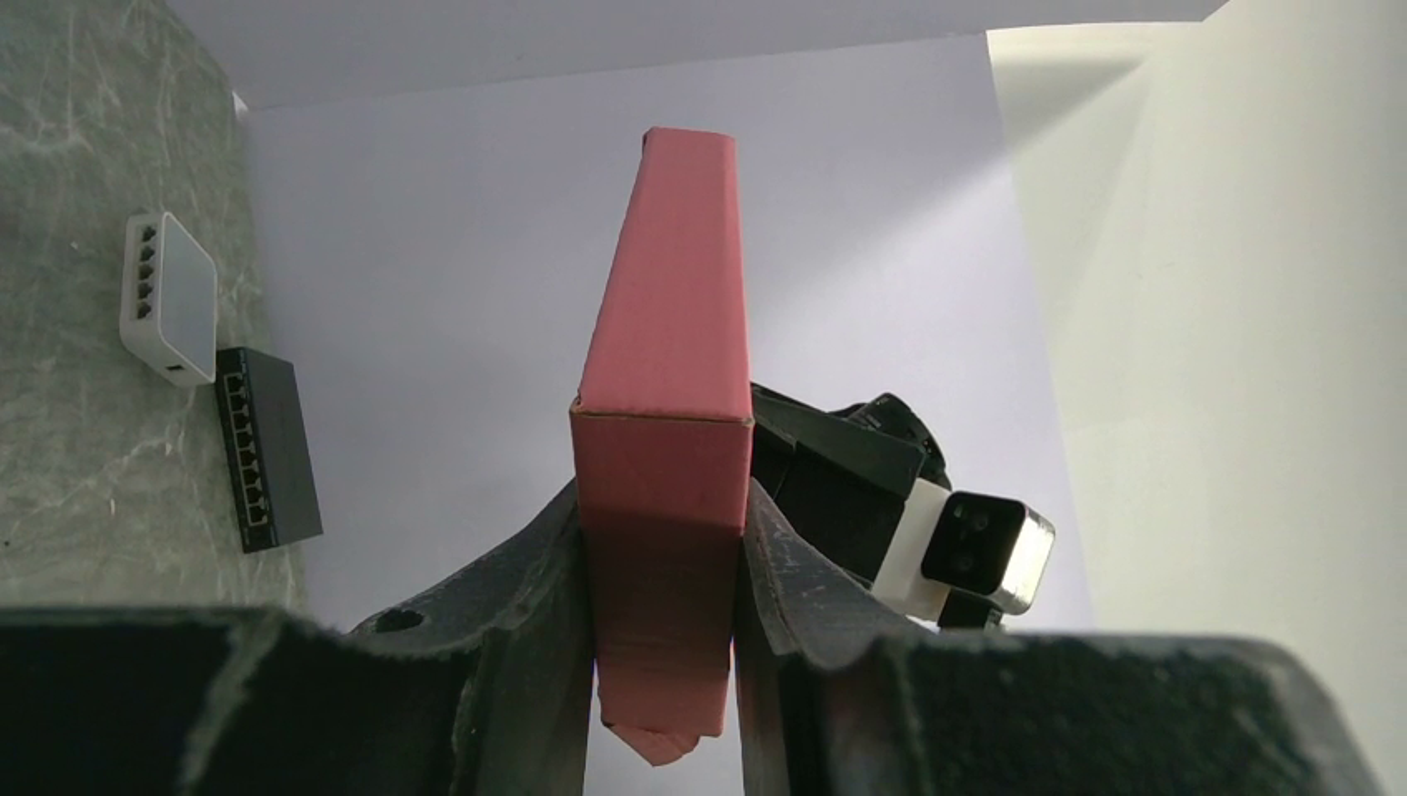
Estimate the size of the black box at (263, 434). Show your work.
Physical size: about 15.7 cm
Edge pixels: (248, 348), (283, 542)
Apparent size = sqrt((283 - 248)^2 + (542 - 348)^2) = 197 px
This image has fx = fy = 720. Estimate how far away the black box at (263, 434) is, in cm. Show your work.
Depth = focal length * physical size / apparent size = 720 * 15.7 / 197 = 57.4 cm
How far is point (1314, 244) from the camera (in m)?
1.047
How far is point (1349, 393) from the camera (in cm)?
104.8
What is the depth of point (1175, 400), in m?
1.007
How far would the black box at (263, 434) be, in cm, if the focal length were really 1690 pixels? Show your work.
Depth = focal length * physical size / apparent size = 1690 * 15.7 / 197 = 134.7 cm
